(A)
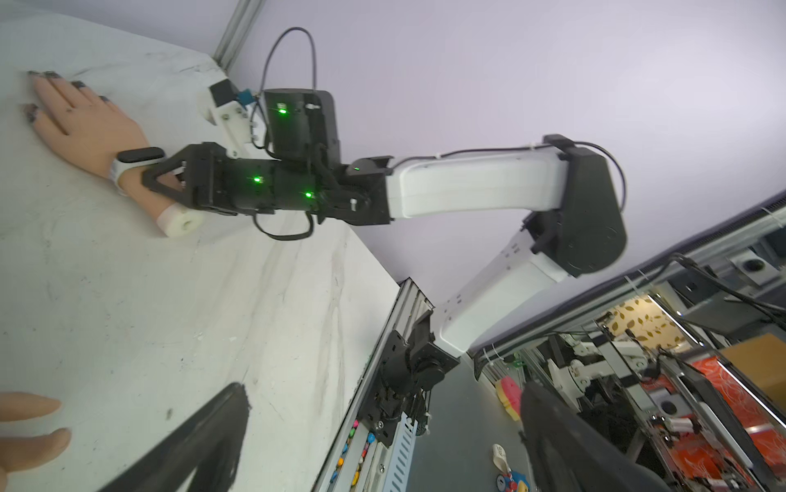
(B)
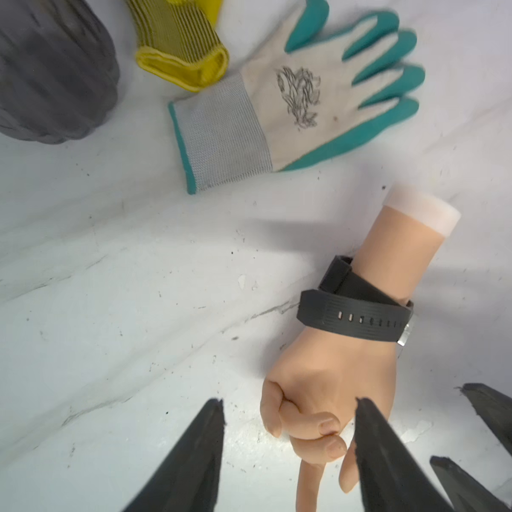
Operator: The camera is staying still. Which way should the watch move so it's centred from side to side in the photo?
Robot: left
